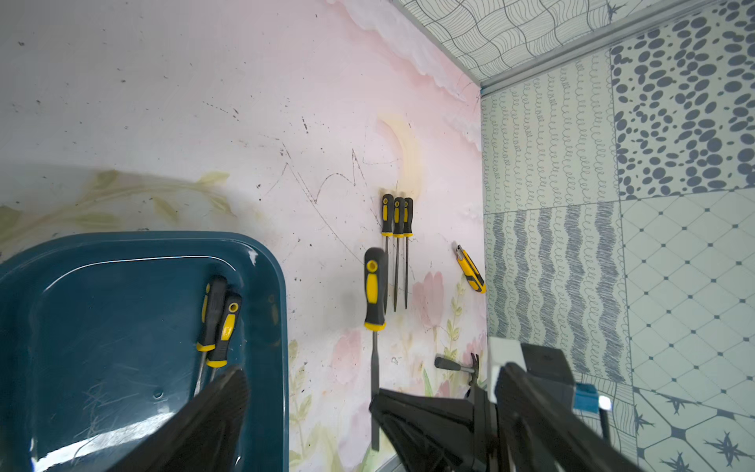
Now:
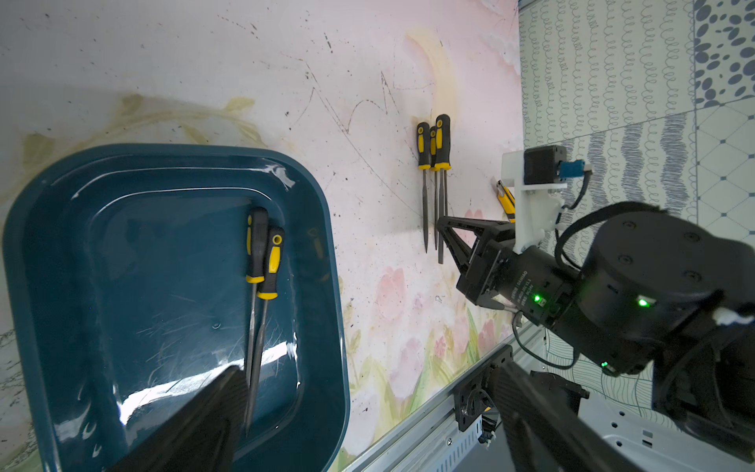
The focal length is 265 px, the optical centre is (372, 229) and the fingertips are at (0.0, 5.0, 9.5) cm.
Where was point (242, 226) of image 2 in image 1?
[199, 293]
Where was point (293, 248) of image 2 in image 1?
[249, 314]
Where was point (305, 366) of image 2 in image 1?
[247, 438]
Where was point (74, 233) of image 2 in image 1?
[22, 305]
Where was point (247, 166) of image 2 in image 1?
[210, 241]
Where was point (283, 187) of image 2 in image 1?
[245, 256]
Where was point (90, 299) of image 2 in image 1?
[25, 372]
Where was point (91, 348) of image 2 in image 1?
[16, 425]
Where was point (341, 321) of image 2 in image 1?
[288, 388]
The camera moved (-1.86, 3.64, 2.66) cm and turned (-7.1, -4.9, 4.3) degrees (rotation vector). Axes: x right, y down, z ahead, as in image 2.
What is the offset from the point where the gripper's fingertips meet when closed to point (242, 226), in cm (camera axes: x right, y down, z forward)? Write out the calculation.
Match in image 1: (199, 293)
Lens distortion: small, but non-square pixels can throw off triangulation
Depth ~ 23.5 cm
Right of the camera = (x - centre x) * depth / focal length = (242 - 372) * 23.5 / 265 = -11.5 cm
Down from the camera = (y - centre y) * depth / focal length = (226 - 229) * 23.5 / 265 = -0.3 cm
Offset = (right, down, depth) - fingertips = (-11.5, -0.3, 23.5) - (0.0, 5.0, 9.5) = (-11.5, -5.3, 14.0) cm
Between the fingers? no
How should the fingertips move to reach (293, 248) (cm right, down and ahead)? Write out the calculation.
Match in image 1: (249, 314)
Lens distortion: small, but non-square pixels can throw off triangulation
Depth ~ 25.8 cm
Right of the camera ~ -7.7 cm
Down from the camera ~ 1.7 cm
Offset = (right, down, depth) - fingertips = (-7.7, 1.7, 25.8) - (0.0, 5.0, 9.5) = (-7.7, -3.3, 16.3) cm
Between the fingers? no
